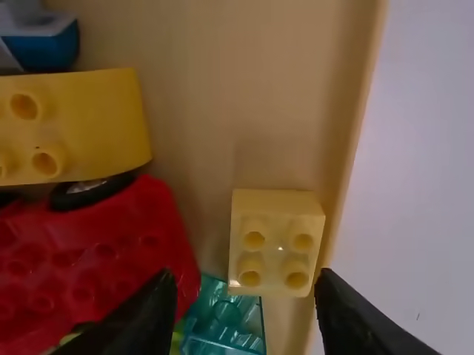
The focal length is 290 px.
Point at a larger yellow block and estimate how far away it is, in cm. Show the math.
Pixel: (72, 126)
Edge pixels: (69, 73), (76, 180)
Size in the image = sqrt((76 - 69)**2 + (180 - 73)**2) = 107 px
Actual size ~ 3.0 cm
Distance from the camera = focal length * actual size / size in the image = 290 * 3.0 / 107 = 8.1 cm
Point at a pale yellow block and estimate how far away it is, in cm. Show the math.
Pixel: (277, 225)
Edge pixels: (274, 295), (279, 190)
Size in the image = sqrt((279 - 274)**2 + (295 - 190)**2) = 105 px
Actual size ~ 4.0 cm
Distance from the camera = focal length * actual size / size in the image = 290 * 4.0 / 105 = 11.0 cm
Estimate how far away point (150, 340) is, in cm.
7.4
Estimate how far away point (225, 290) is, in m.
0.123
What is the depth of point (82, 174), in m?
0.087
